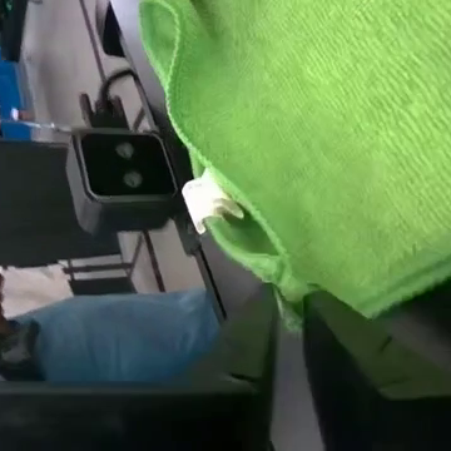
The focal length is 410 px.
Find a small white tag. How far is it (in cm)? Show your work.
Position in the image: (208, 199)
Endpoints: (190, 211), (226, 193)
Span in pixels = sqrt((226 - 190)**2 + (211 - 193)**2) = 40 px
Physical span ~ 1.4 cm
Depth = focal length * physical span / span in pixels = 410 * 1.4 / 40 = 14.3 cm
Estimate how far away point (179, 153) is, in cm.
20.7
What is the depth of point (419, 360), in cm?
6.6
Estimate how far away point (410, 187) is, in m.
0.105
